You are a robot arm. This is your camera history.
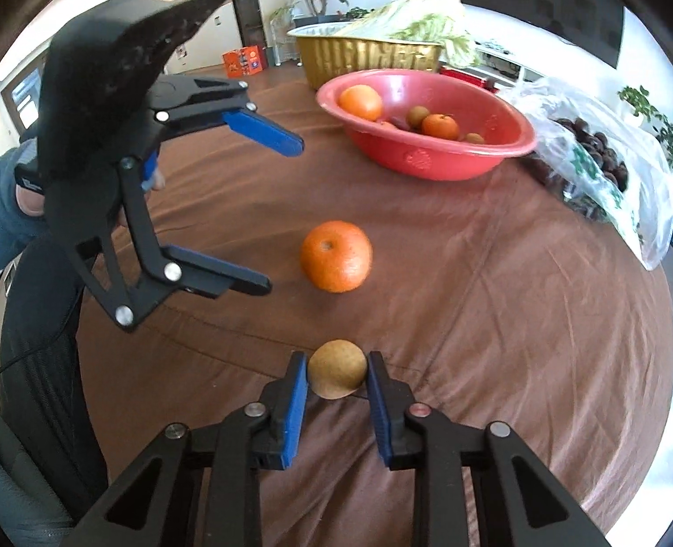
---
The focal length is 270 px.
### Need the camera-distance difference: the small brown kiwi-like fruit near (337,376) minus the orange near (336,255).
-1.1 inches.

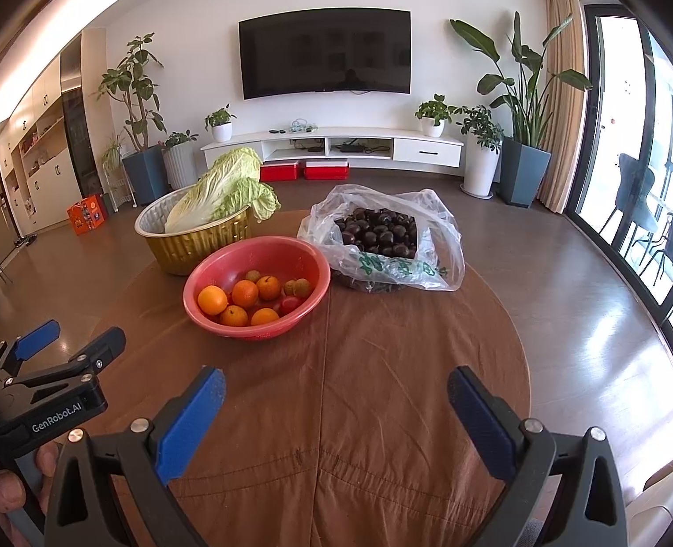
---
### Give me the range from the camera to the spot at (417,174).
89.4 inches.

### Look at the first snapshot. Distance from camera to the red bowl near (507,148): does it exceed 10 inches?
Nope.

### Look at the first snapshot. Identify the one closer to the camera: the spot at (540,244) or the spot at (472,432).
The spot at (472,432).

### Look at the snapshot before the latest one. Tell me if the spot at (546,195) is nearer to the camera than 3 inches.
Nope.

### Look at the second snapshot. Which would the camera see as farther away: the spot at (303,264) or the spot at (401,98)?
The spot at (401,98).

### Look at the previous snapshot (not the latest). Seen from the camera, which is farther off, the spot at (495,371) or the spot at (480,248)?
The spot at (480,248).

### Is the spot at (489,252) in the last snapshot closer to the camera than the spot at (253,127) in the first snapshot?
Nope.

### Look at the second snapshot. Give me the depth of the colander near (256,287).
14.0 inches.

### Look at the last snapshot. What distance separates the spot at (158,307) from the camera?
14.6 inches.

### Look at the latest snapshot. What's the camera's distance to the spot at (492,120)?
69.8 inches.

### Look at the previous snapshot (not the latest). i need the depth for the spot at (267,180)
8.6 inches.

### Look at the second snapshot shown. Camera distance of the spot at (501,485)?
6.4 inches.

